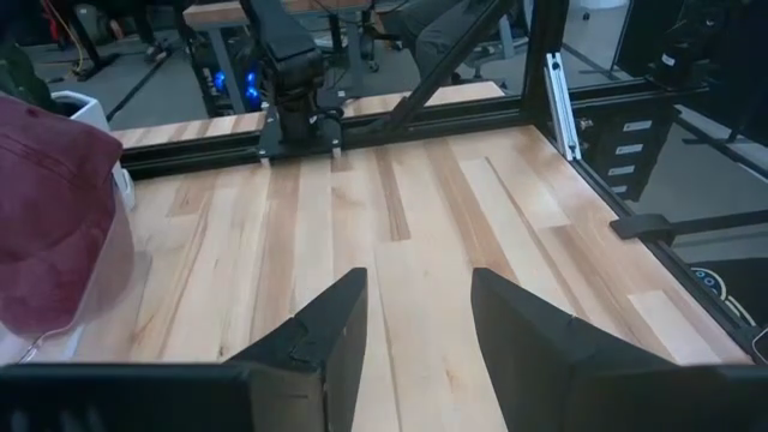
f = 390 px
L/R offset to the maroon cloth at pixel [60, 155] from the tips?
292 mm to the left.
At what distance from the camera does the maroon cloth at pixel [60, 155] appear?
About 331 mm.
